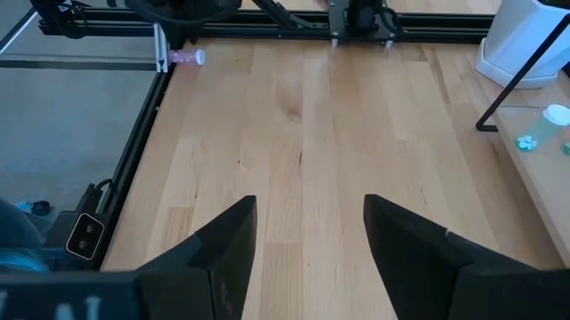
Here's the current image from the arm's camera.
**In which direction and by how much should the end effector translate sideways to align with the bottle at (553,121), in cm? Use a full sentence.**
To be in line with the bottle at (553,121), the fingertips should slide 29.3 cm to the right.

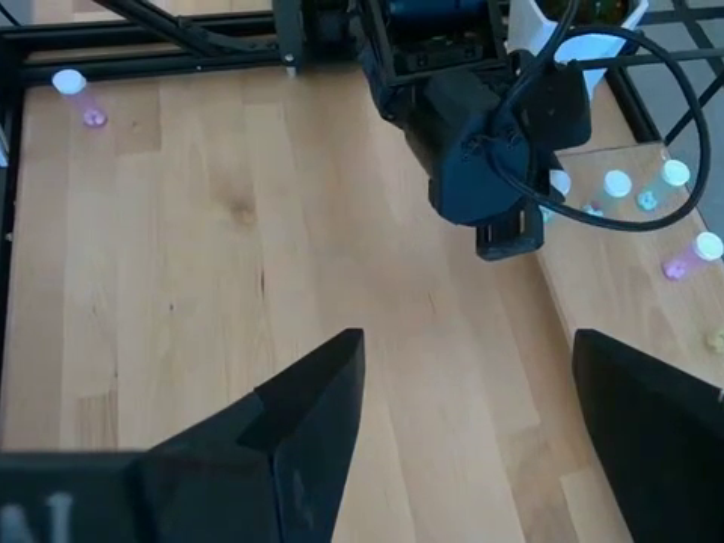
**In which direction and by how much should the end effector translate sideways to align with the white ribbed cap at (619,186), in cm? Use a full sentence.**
To be in line with the white ribbed cap at (619,186), the fingertips should slide 17.7 cm to the right.

